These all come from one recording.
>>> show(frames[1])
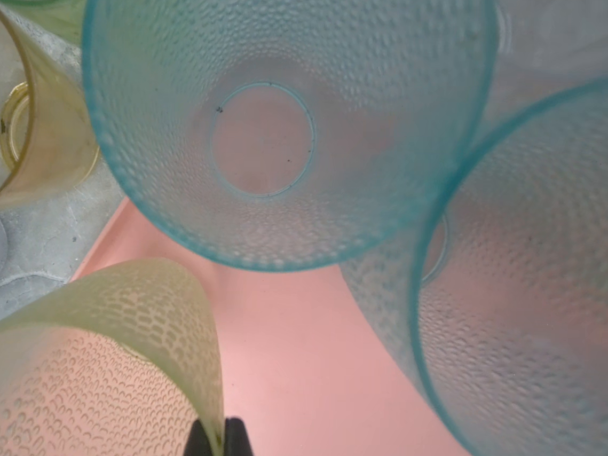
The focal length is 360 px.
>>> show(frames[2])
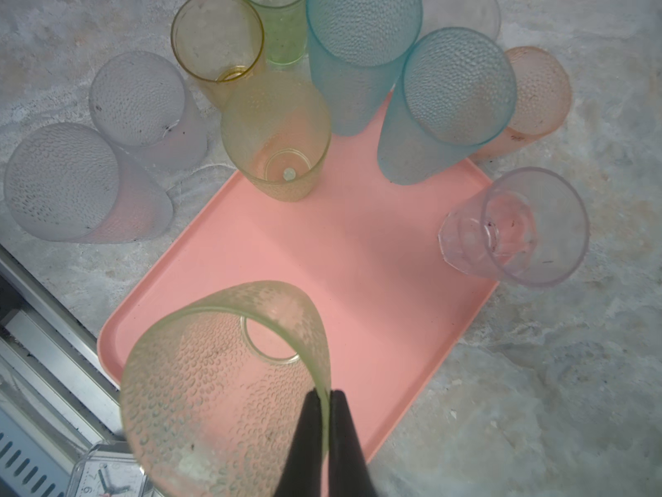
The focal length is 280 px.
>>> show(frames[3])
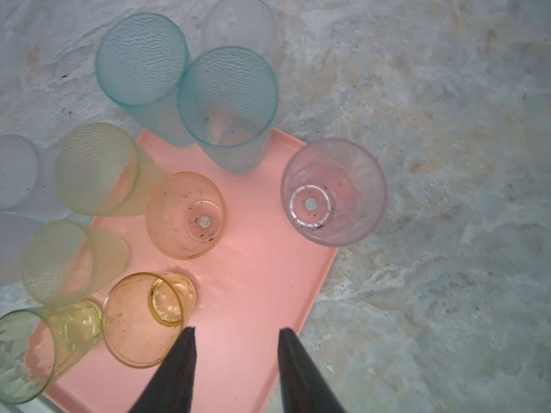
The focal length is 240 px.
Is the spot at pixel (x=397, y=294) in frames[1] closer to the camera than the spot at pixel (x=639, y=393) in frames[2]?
yes
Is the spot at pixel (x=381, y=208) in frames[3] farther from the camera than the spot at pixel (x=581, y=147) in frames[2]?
no
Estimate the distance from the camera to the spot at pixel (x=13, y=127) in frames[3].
approximately 28.1 cm
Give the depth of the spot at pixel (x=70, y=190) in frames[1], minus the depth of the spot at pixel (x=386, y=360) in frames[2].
-11.1 cm
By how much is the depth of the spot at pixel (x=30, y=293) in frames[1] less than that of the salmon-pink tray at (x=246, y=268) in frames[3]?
10.4 cm
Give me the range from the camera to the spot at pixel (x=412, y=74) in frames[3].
approximately 32.4 cm
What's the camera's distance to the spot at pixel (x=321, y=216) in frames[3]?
approximately 28.7 cm
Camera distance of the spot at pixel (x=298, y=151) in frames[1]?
approximately 18.4 cm
